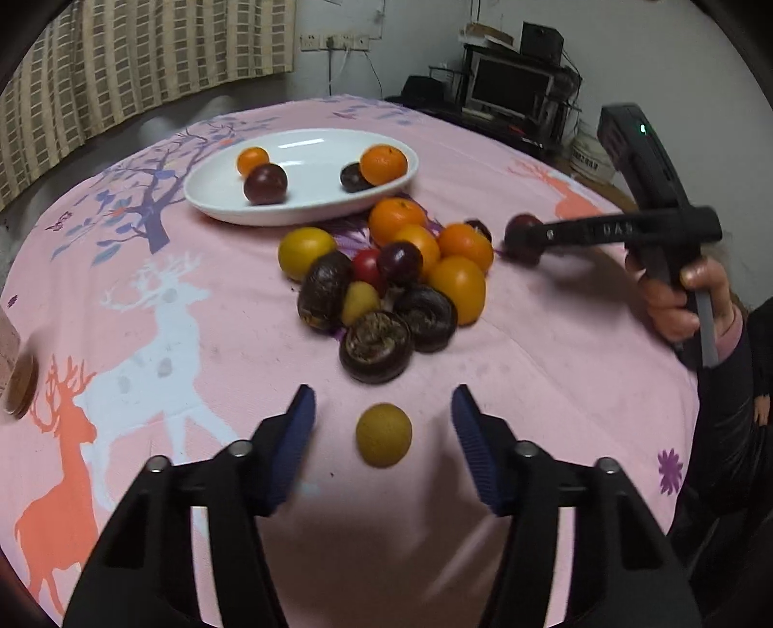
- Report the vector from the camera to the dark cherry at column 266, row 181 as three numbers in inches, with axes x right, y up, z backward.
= [-4.0, 4.7, -9.1]
